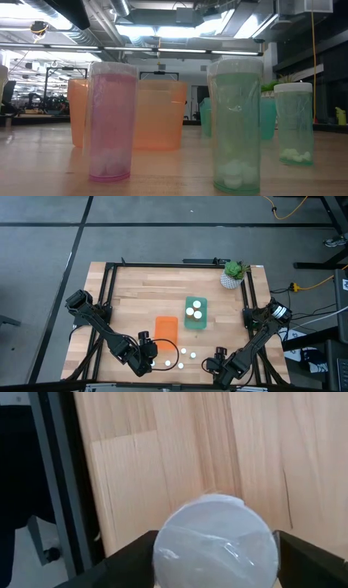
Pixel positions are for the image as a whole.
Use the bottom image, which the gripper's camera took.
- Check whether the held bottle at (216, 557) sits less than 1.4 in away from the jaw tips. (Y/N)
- Y
